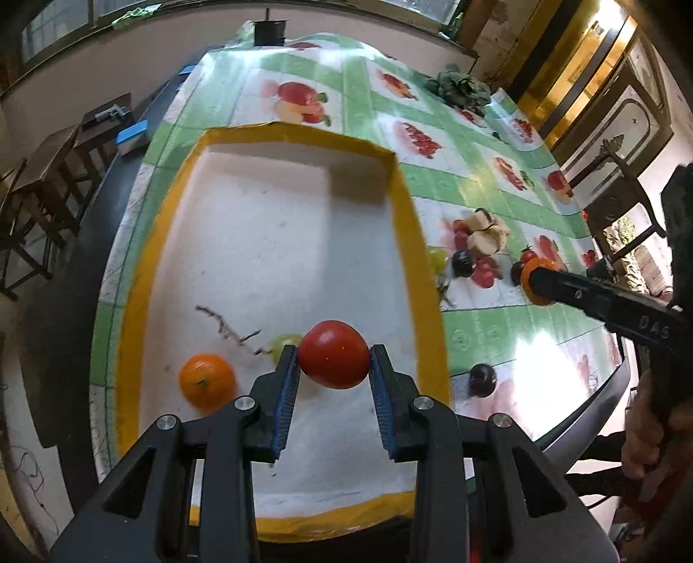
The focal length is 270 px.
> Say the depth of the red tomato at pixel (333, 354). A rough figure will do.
4 inches
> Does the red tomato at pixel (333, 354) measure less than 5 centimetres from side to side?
Yes
